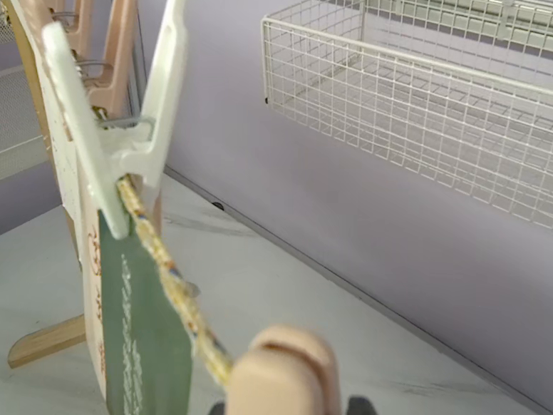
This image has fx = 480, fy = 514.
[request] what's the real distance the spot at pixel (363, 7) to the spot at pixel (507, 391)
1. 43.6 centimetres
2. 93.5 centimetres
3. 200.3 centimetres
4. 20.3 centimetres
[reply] 1
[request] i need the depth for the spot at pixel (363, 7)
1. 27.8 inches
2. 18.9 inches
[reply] 2
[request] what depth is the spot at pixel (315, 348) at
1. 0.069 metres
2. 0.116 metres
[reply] 1
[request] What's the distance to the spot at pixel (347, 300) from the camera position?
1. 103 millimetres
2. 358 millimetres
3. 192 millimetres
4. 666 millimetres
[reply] 4
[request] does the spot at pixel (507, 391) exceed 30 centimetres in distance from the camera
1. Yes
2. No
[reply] 1
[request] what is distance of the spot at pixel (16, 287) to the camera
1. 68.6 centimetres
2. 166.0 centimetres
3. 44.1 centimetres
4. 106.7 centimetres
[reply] 1
